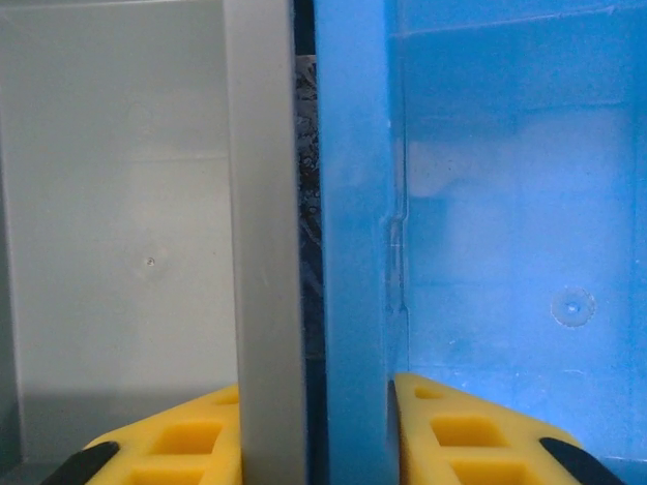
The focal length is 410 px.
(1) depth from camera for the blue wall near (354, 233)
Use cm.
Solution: 6.4 centimetres.
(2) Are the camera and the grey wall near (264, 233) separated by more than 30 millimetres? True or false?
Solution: True.
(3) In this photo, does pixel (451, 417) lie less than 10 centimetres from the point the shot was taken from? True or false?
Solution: True.
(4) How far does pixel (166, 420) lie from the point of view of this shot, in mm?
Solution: 71 millimetres.
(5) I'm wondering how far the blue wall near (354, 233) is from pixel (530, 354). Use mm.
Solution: 127 millimetres.
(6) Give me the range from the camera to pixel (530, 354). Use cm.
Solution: 15.6 centimetres.
